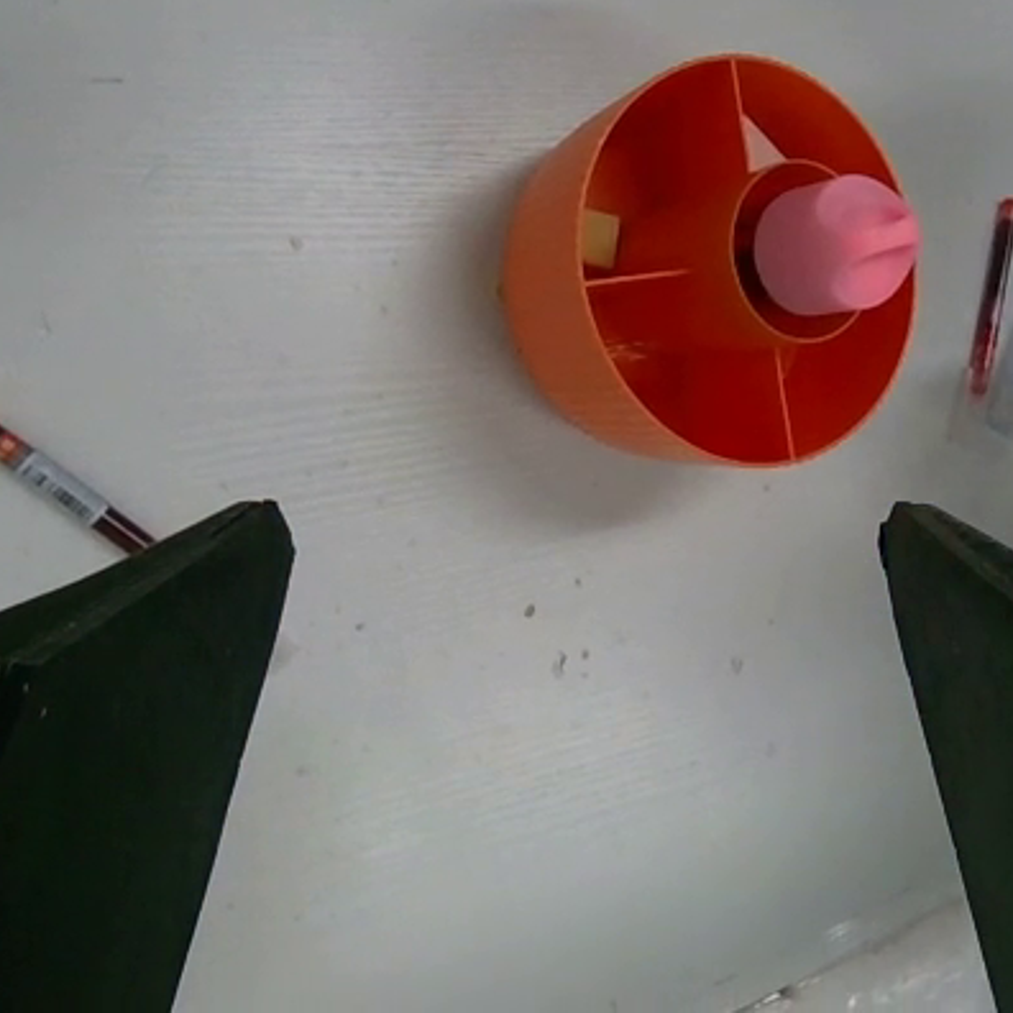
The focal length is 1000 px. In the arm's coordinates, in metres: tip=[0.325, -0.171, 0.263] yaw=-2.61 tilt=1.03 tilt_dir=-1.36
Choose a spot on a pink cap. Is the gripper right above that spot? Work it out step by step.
Pink cap: at (835, 244)
Spot straight below the gripper: (293, 495)
Error right in the image: about 0.131 m
Error up in the image: about 0.077 m
Image right, in the arm's axes = (cos(yaw), sin(yaw)) = (cos(-2.61), sin(-2.61)) = (-0.862, -0.507)
Image up, in the arm's axes = (-sin(yaw), cos(yaw)) = (0.507, -0.862)
Move = error right * image right + error up * image up = 0.131 * (-0.862, -0.507) + 0.077 * (0.507, -0.862) = (-0.074, -0.133) m
Goal = tip + move = (0.325, -0.171) + (-0.074, -0.133) = (0.251, -0.304) m
Length of the move = sqrt((-0.074)^2 + (-0.133)^2) = 0.152 m
Lined up (within 0.02 m)? 0.152 >= 0.02, so no
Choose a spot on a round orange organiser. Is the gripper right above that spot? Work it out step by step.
Round orange organiser: at (653, 336)
Spot straight below the gripper: (293, 495)
Error right in the image: about 0.127 m
Error up in the image: about 0.061 m
Image right, in the arm's axes = (cos(yaw), sin(yaw)) = (cos(-2.61), sin(-2.61)) = (-0.862, -0.507)
Image up, in the arm's axes = (-sin(yaw), cos(yaw)) = (0.507, -0.862)
Move = error right * image right + error up * image up = 0.127 * (-0.862, -0.507) + 0.061 * (0.507, -0.862) = (-0.079, -0.117) m
Goal = tip + move = (0.325, -0.171) + (-0.079, -0.117) = (0.246, -0.288) m
Length of the move = sqrt((-0.079)^2 + (-0.117)^2) = 0.141 m
Lined up (within 0.02 m)? 0.141 >= 0.02, so no
